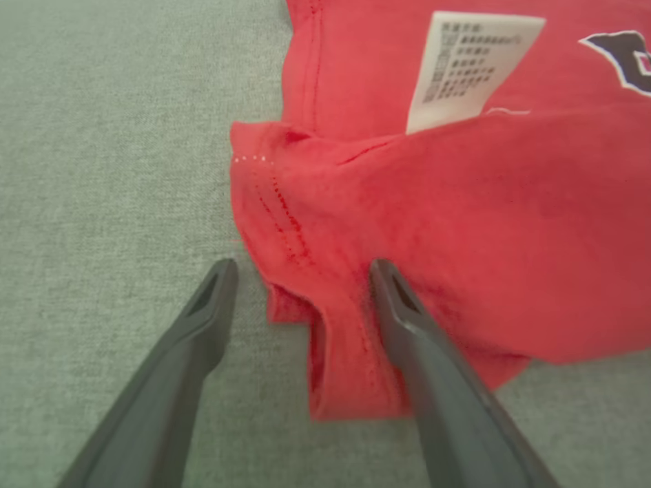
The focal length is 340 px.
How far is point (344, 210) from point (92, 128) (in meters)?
0.115

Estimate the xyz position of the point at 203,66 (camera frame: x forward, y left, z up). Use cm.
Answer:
(15.7, 5.8, 8.4)

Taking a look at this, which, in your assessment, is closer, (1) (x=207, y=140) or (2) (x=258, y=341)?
(2) (x=258, y=341)

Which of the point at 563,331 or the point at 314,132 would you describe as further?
the point at 314,132

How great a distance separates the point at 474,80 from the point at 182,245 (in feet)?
0.329

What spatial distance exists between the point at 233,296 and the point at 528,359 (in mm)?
83

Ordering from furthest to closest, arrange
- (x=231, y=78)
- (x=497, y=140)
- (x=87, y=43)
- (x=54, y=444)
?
(x=87, y=43), (x=231, y=78), (x=497, y=140), (x=54, y=444)

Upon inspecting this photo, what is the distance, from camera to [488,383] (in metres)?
0.091

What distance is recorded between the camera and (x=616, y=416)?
9.0 centimetres

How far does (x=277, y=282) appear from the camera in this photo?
0.093 m

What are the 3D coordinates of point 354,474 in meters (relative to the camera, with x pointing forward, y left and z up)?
(0.081, -0.007, -0.057)

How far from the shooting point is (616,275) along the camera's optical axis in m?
0.102

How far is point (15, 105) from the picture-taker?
0.143 metres

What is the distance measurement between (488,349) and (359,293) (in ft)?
0.123

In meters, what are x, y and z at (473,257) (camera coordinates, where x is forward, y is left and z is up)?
(0.103, -0.044, -0.004)

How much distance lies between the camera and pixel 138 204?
114 millimetres

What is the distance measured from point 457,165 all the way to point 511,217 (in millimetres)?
23

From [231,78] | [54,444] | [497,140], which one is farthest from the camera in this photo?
[231,78]

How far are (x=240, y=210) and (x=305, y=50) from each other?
0.310 ft

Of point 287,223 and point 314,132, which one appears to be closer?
point 287,223

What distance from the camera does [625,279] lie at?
0.334ft

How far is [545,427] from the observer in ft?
0.289

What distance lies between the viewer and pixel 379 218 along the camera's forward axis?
106 mm
